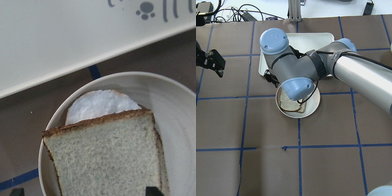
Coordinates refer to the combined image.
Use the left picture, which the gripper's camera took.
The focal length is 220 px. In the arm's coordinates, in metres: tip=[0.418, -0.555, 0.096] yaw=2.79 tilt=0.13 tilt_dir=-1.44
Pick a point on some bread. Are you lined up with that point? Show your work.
Bread: pixel (109, 167)
Going straight down, the gripper lands at: (83, 172)
Error right in the image: about 0.026 m
Error up in the image: about 0.005 m
Image right, in the arm's axes = (cos(yaw), sin(yaw)) = (cos(2.79), sin(2.79)) = (-0.939, 0.344)
Image up, in the arm's axes = (-sin(yaw), cos(yaw)) = (-0.344, -0.939)
Move = error right * image right + error up * image up = 0.026 * (-0.939, 0.344) + 0.005 * (-0.344, -0.939) = (-0.026, 0.004) m
Goal = tip + move = (0.418, -0.555) + (-0.026, 0.004) = (0.392, -0.551) m
Length of the move = sqrt((-0.026)^2 + 0.004^2) = 0.026 m
Lined up (within 0.02 m)? 0.026 >= 0.02, so no
